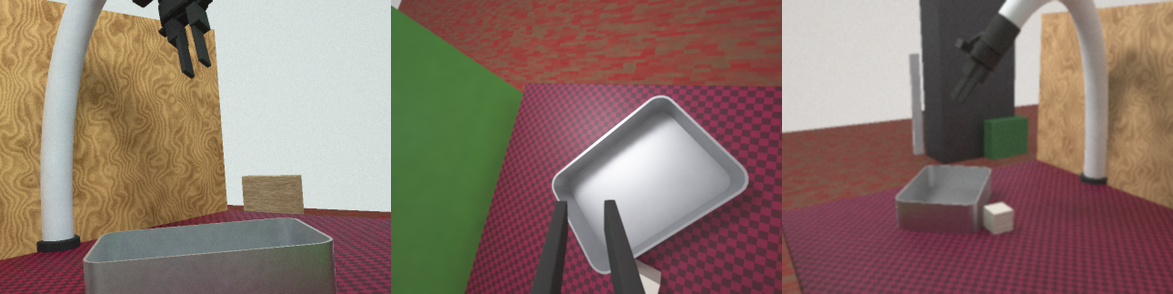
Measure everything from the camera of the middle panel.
[request] Say whether the block is less than 120 mm from the pincer tips.
[reply] no
